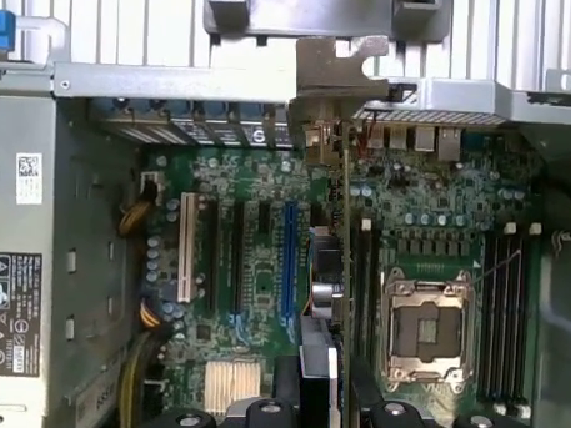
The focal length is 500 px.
Operator: What's the distance from my viewpoint to the point at (325, 28) (cm)? Leave out the unit.
Robot: 41.3
Operator: is the camera less than 20 cm away from the point at (431, 61)
Robot: No.
Operator: i need the depth for the point at (485, 38)
Use cm. Leave out the unit.
Robot: 41.7
Operator: please estimate depth for the point at (435, 230)
Use cm. Leave out the unit.
Robot: 39.8
